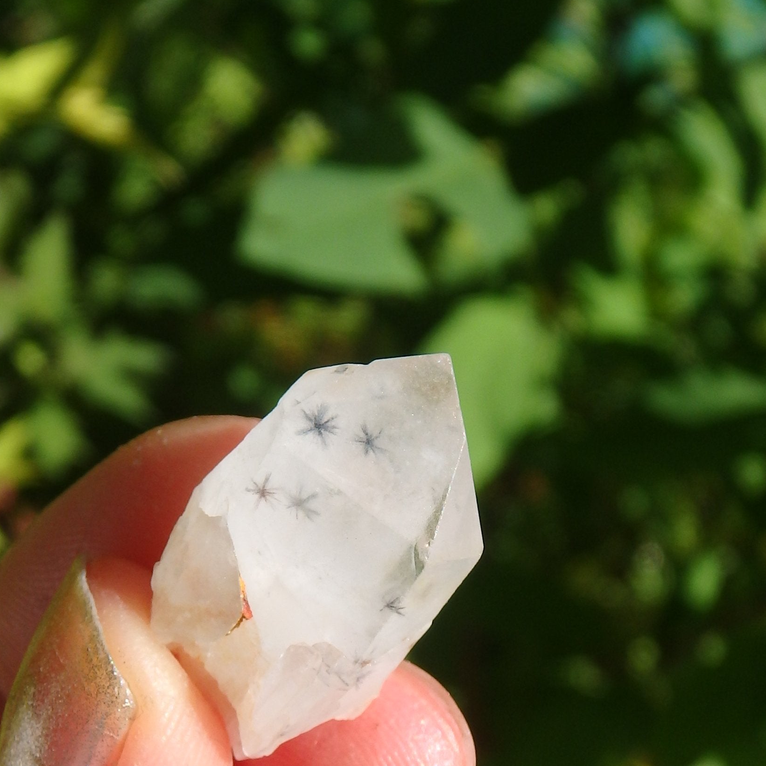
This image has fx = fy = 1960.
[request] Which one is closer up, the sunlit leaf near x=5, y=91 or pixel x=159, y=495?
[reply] Pixel x=159, y=495 is closest.
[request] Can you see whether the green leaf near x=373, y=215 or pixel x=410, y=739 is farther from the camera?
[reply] I think the green leaf near x=373, y=215.
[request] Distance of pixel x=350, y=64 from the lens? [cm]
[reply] It's about 62.7 cm away.
